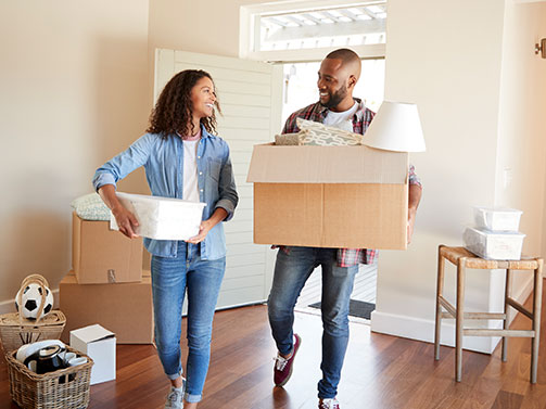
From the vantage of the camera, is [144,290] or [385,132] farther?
[144,290]

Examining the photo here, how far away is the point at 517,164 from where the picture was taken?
3.80 metres

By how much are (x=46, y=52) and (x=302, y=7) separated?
1.70 m

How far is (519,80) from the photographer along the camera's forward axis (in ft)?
11.9

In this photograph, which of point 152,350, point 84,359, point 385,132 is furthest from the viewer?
point 152,350

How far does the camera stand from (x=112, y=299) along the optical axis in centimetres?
314

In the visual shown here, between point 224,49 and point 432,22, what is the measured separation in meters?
1.49

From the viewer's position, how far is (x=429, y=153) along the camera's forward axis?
3.34m

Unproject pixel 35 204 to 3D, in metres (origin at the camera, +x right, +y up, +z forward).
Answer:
(-1.50, 0.00, 3.62)

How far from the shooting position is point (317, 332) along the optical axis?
11.5 ft

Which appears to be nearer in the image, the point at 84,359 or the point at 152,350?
the point at 84,359

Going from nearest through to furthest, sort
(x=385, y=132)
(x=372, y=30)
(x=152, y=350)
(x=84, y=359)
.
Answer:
1. (x=385, y=132)
2. (x=84, y=359)
3. (x=152, y=350)
4. (x=372, y=30)

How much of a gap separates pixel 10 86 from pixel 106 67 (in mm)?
774

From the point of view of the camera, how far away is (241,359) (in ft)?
9.78

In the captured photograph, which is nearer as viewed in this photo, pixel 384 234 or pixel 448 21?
pixel 384 234

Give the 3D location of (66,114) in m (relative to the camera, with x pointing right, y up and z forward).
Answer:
(-1.36, 0.59, 3.77)

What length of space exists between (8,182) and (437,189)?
8.37 ft

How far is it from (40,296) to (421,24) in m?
2.53

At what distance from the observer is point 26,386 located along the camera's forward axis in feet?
7.46

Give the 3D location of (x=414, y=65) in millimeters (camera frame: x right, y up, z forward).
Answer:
(818, 805, 3343)

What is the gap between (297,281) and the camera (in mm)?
2325

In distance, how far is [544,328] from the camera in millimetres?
3718

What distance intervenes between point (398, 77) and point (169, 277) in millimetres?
2014
